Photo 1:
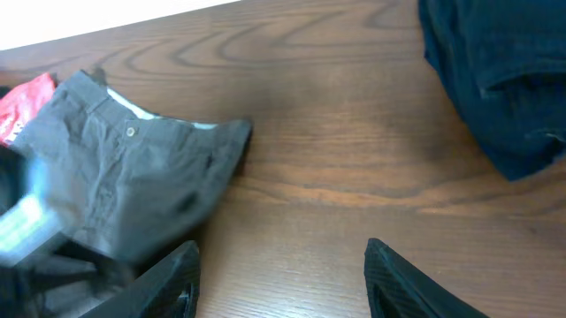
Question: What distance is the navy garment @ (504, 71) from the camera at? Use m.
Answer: 0.223 m

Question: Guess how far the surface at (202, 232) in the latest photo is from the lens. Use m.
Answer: 0.372 m

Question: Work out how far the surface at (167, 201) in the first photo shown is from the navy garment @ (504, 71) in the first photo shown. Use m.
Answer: 0.396 m

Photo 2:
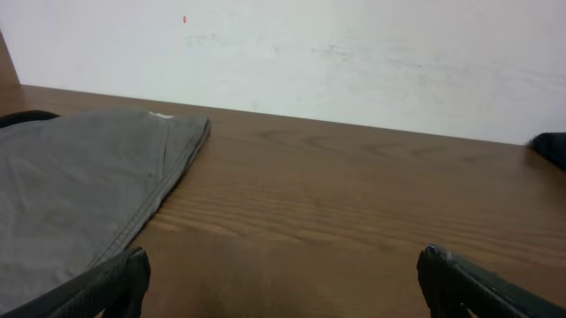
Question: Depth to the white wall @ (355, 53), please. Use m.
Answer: 0.552 m

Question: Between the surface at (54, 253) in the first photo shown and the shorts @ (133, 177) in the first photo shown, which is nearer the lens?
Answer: The surface at (54, 253) in the first photo shown

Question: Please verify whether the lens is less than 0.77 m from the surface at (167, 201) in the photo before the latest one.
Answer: Yes

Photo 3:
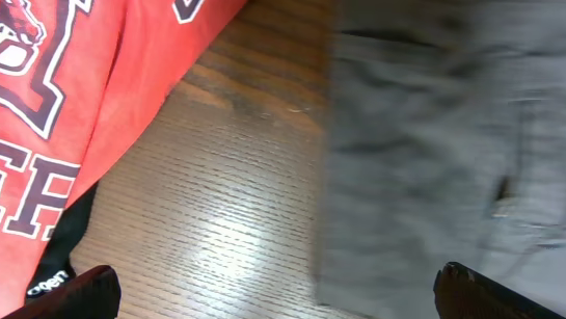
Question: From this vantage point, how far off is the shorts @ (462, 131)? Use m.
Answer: 0.200 m

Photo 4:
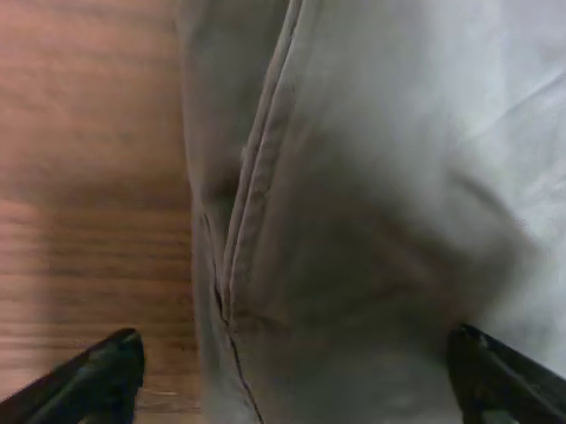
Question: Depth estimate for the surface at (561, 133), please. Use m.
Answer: 0.125 m

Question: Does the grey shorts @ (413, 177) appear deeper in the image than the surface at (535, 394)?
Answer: Yes

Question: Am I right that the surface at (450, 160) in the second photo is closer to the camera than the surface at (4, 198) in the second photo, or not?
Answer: No

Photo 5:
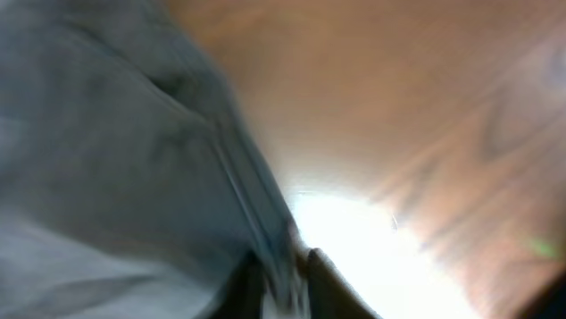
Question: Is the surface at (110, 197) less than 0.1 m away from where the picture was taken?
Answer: No

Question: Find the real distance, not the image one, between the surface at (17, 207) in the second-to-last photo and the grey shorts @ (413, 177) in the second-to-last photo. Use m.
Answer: 0.113 m

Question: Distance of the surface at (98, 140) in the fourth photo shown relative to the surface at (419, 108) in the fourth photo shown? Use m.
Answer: 0.096 m

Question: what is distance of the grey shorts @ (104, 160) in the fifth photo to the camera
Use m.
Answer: 0.196 m

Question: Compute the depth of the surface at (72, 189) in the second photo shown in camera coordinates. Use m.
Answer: 0.315 m

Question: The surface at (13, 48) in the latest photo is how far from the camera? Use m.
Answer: 0.178 m

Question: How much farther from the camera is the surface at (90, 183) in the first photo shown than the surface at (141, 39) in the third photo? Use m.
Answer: 0.273 m

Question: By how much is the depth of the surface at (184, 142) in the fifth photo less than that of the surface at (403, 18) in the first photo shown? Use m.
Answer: 0.173 m

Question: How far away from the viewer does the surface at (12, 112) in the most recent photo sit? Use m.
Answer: 0.182 m

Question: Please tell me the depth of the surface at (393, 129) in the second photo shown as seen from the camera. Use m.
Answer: 0.630 m

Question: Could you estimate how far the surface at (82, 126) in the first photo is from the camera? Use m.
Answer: 0.490 m

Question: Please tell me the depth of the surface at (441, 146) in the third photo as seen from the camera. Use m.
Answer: 0.202 m

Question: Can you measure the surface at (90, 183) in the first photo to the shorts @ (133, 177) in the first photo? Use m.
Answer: 0.092 m

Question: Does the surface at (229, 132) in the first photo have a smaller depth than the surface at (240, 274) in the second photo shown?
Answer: No

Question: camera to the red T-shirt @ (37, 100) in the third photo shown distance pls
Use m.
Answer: 0.186 m

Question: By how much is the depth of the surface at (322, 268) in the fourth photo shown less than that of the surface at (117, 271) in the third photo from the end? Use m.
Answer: 0.109 m

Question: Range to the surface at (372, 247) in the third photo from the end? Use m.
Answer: 0.214 m

